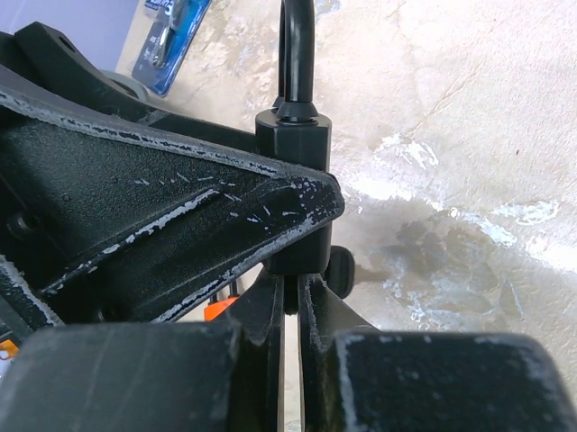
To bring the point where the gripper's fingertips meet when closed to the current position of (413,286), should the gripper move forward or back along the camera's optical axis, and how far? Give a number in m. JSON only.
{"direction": "forward", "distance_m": 0.085}

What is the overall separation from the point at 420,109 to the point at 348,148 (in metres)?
0.06

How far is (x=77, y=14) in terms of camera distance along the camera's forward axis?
483mm

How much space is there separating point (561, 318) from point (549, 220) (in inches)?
2.11

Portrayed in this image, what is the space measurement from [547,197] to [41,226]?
0.24 m

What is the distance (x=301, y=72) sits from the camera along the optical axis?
9.8cm

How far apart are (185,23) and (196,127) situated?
1.137ft

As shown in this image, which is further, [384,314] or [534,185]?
[384,314]

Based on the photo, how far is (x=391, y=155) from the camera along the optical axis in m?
0.26

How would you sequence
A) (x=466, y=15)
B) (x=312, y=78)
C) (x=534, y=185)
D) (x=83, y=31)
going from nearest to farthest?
(x=312, y=78) < (x=534, y=185) < (x=466, y=15) < (x=83, y=31)

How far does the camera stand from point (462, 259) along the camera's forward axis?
0.721ft

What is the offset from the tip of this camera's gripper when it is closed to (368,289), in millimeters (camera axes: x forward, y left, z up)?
(103, -53, -30)

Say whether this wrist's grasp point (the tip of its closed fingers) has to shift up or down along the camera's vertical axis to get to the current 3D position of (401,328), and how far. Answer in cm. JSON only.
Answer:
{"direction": "down", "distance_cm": 5.4}

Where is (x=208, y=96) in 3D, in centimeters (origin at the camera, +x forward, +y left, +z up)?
(38.7, 9.5, 13.7)

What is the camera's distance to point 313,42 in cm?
9.7

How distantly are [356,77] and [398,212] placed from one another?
117 mm

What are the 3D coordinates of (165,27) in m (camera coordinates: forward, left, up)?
(0.427, 0.158, 0.237)

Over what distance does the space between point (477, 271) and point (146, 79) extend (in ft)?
1.47

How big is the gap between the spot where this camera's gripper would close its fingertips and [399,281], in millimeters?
118

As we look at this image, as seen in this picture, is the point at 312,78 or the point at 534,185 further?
the point at 534,185

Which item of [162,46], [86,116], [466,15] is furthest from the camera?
[162,46]

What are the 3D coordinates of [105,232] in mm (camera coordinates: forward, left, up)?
(91, 49, -3)

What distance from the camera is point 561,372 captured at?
18.5 centimetres

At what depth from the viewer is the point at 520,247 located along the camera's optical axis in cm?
20.3

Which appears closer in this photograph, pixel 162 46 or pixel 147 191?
pixel 147 191

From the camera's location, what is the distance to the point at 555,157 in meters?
0.20

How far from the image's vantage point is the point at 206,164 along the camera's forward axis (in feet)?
0.30
